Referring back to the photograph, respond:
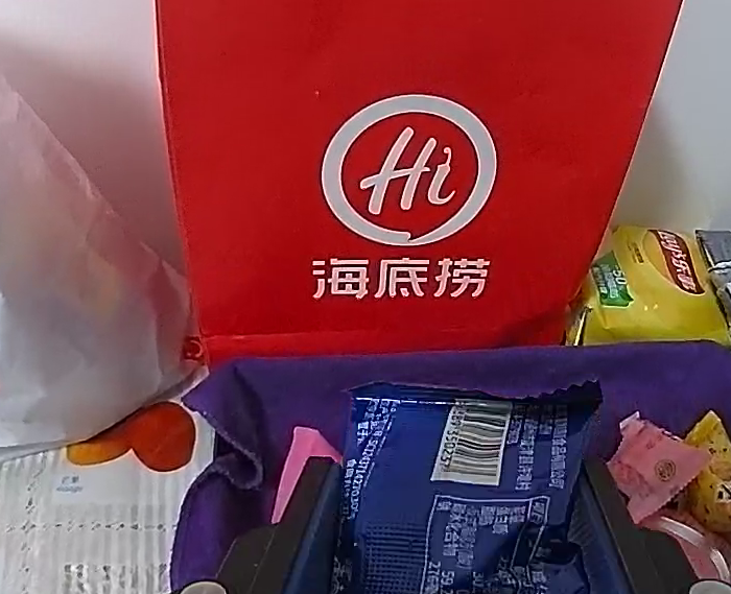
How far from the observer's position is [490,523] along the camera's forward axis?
0.104 meters

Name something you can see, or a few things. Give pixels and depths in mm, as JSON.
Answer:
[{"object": "purple cloth", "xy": [677, 390], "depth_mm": 384}, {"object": "upright red paper bag", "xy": [416, 129], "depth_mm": 285}, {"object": "dark blue snack packet", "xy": [468, 474], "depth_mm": 110}]

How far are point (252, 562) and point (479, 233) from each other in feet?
0.856

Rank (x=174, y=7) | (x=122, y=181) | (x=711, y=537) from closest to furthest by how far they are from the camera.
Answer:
(x=174, y=7), (x=711, y=537), (x=122, y=181)

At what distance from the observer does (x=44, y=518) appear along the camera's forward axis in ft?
1.027

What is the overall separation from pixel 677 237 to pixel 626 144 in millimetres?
204

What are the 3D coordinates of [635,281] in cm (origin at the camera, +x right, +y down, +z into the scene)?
(18.6, -1.1, 41.7)

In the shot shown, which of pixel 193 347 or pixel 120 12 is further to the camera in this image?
pixel 193 347

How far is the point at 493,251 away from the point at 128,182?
242 millimetres

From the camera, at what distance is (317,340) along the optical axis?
1.207ft

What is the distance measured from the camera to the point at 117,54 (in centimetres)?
34.9

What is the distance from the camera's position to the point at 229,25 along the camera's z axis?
24.0 centimetres

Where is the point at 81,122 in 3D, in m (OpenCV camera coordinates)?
(-0.183, -0.110, 0.372)

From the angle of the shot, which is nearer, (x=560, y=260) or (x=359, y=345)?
(x=560, y=260)

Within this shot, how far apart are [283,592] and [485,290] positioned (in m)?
0.287

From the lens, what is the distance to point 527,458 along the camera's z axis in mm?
111

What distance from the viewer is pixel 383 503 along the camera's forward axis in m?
0.108

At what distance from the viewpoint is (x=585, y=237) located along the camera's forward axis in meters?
0.334
